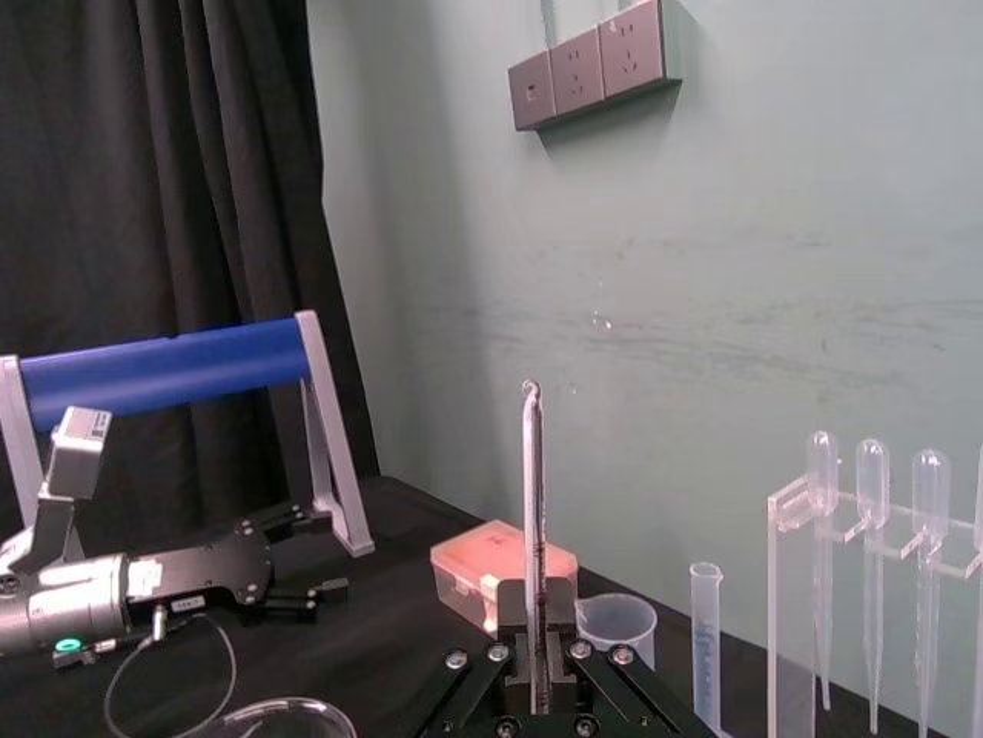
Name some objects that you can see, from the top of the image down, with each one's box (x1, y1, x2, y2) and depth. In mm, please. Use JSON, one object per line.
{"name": "black curtain", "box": [0, 0, 378, 550], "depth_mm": 1044}
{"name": "wall power socket", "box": [597, 0, 676, 98], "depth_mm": 690}
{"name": "wall power socket", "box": [550, 28, 605, 115], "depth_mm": 764}
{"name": "clear plastic pipette", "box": [806, 430, 839, 710], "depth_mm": 294}
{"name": "clear acrylic rack", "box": [766, 432, 983, 738], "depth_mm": 278}
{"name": "clear plastic pipette", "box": [856, 440, 889, 735], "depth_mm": 277}
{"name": "clear plastic pipette", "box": [912, 449, 951, 738], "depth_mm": 258}
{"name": "plastic graduated cylinder", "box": [768, 475, 983, 738], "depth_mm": 305}
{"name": "pink plastic box", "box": [430, 520, 578, 637], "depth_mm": 539}
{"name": "clear plastic beaker", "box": [576, 593, 657, 670], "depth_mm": 448}

